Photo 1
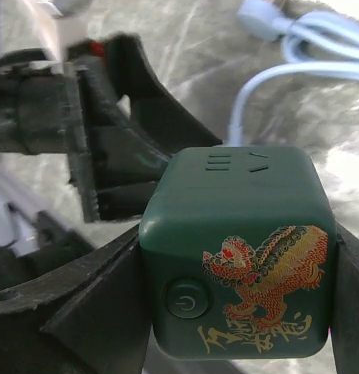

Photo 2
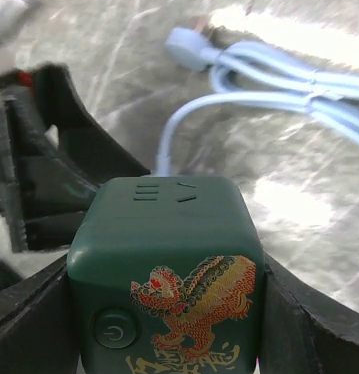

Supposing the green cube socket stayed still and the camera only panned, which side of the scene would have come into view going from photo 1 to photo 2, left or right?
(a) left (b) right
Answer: b
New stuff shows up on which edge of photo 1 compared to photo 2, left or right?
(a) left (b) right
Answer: a
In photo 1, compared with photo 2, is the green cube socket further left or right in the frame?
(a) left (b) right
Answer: b
